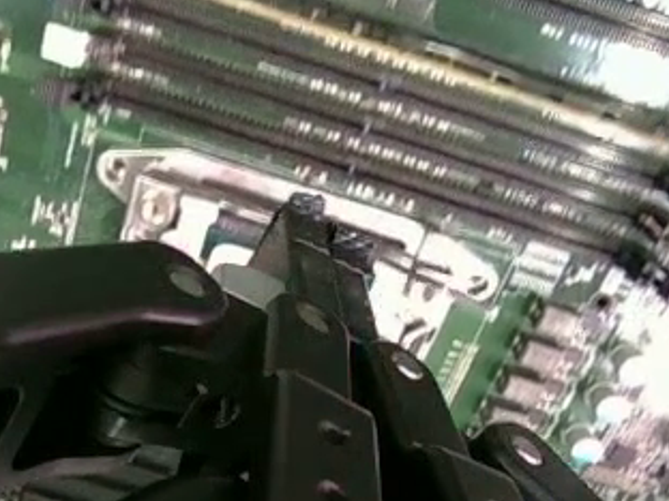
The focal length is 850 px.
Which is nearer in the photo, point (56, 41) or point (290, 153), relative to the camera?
point (56, 41)

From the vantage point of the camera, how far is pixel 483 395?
0.23 m

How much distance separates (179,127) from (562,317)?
0.343 ft

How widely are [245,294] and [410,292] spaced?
0.295ft

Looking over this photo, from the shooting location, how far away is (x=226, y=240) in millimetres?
208

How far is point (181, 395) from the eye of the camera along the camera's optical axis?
10.6 centimetres

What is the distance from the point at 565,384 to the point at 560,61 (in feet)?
0.28

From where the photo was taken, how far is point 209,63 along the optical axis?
0.19 metres

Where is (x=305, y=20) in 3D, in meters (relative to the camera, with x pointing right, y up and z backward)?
(-0.007, 0.050, -0.193)

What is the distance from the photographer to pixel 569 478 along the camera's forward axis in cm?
12.1

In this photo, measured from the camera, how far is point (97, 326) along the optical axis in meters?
0.09

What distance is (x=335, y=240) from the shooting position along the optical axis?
0.16 meters

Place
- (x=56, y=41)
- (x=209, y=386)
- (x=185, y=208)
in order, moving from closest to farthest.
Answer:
(x=209, y=386), (x=56, y=41), (x=185, y=208)

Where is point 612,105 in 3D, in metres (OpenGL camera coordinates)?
(0.062, 0.032, -0.202)

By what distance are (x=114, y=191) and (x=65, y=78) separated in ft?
0.11

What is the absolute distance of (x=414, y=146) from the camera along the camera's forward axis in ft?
0.67

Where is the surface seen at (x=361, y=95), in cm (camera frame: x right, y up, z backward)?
(0.6, 3.5, -19.8)

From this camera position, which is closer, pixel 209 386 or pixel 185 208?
pixel 209 386

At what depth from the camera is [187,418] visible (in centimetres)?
10.7

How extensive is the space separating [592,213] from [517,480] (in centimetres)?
11.0

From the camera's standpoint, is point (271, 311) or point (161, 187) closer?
point (271, 311)

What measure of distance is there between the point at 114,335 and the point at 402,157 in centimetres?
12.0

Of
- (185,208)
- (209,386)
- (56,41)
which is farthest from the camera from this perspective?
(185,208)
